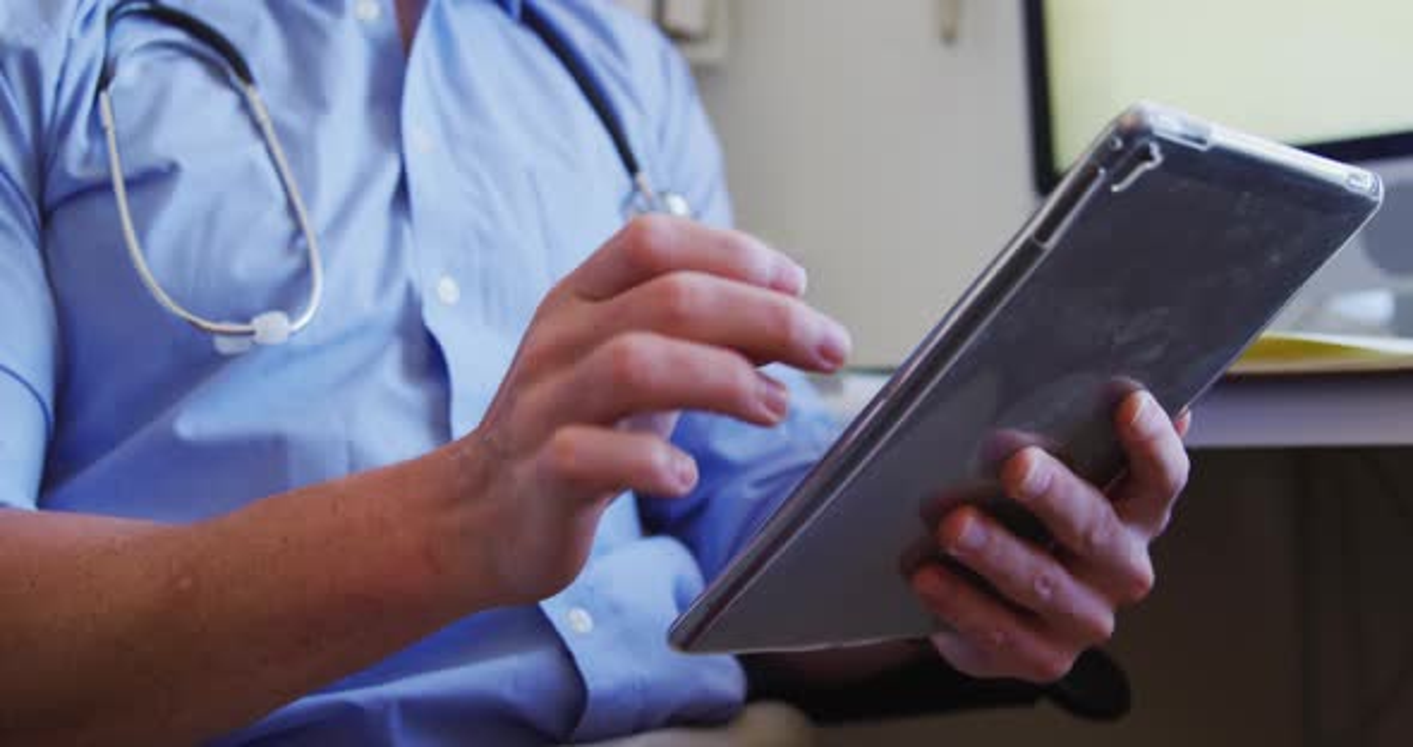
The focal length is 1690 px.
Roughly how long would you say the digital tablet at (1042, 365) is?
255 mm.

